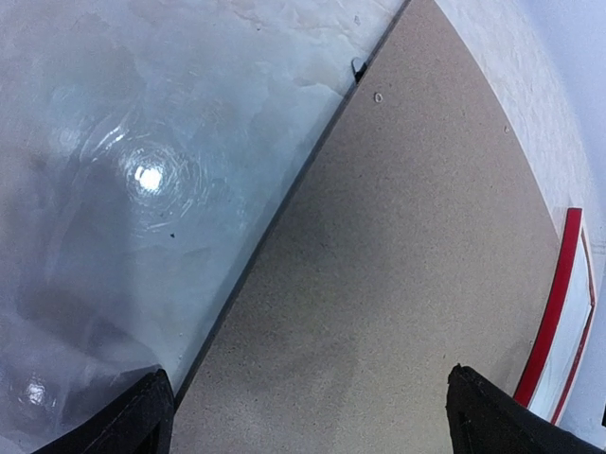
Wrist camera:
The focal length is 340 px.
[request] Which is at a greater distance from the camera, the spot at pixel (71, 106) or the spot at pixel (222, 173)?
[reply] The spot at pixel (222, 173)
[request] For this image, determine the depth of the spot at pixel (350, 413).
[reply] Roughly 5.4 in
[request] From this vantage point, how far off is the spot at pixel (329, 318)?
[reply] Roughly 5.0 in
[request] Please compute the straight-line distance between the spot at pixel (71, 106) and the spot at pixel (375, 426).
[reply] Roughly 7.3 in
